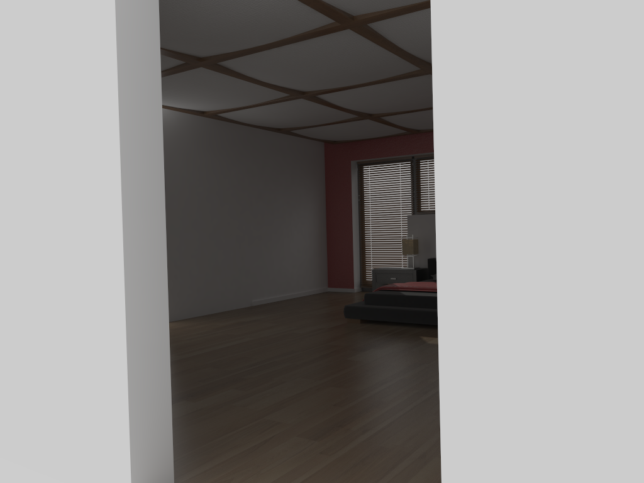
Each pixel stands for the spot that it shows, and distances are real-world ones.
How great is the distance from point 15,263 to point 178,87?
119 inches

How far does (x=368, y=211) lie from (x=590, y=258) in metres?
7.77

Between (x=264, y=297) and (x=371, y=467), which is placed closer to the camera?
(x=371, y=467)

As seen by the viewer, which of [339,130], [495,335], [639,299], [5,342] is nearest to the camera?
[639,299]

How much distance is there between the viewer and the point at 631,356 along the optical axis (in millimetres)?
1133

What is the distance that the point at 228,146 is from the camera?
23.8ft

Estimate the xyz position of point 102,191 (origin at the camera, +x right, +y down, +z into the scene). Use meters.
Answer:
(-0.82, -0.19, 2.08)

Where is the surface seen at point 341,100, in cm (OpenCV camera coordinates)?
(21, -147, 582)

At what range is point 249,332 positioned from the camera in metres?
5.61

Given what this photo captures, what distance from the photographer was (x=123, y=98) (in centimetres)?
203

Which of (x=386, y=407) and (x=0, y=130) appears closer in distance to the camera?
(x=0, y=130)

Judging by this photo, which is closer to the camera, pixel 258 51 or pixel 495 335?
pixel 495 335

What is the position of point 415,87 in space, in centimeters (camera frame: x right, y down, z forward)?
(90, -147, 535)

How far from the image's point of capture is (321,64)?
4.44m

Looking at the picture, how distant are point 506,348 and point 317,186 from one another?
25.6 ft

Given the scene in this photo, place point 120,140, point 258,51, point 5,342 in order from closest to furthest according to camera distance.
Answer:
point 120,140, point 5,342, point 258,51

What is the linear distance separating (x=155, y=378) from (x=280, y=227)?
6.05 metres

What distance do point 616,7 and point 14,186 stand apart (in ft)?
7.68

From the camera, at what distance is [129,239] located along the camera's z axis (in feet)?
6.71

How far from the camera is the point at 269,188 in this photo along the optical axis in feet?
26.1

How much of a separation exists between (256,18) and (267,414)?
238 centimetres

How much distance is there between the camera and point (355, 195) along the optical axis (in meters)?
8.99

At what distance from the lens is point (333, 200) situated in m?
9.08
